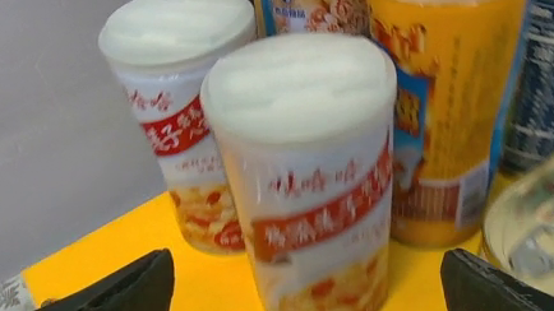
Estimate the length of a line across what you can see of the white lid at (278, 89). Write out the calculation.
Physical size ~ 6.5 cm
Endpoints: (200, 94), (395, 82)
Size in the image = sqrt((395 - 200)**2 + (94 - 82)**2) = 195 px
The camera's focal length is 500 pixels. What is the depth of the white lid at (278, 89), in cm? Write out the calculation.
Distance from the camera = focal length * physical size / size in the image = 500 * 6.5 / 195 = 16.7 cm
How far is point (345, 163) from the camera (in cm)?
15.8
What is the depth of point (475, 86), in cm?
19.2
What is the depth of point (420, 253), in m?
0.26
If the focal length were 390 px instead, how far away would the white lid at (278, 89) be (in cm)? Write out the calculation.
Distance from the camera = focal length * physical size / size in the image = 390 * 6.5 / 195 = 13.0 cm
